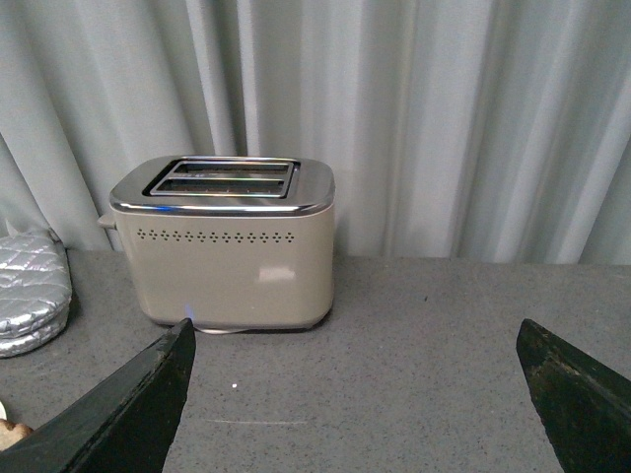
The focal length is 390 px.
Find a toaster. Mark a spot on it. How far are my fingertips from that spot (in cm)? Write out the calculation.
Where the fingertips would meet: pixel (346, 329), depth ≈ 10.0 cm
Toaster: pixel (227, 236), depth ≈ 41.6 cm
Ahead = object depth − fingertip depth = 41.6 − 10.0 = 31.6 cm
Right of the fingertips ≈ -10.2 cm
Down from the fingertips ≈ -2.7 cm
Straight-line distance = √(ahead² + right² + down²) = √(31.6² + (-10.2)² + (-2.7)²) = 33.3 cm
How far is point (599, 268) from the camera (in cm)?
62.7
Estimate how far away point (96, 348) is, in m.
0.48
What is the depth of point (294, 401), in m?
0.41
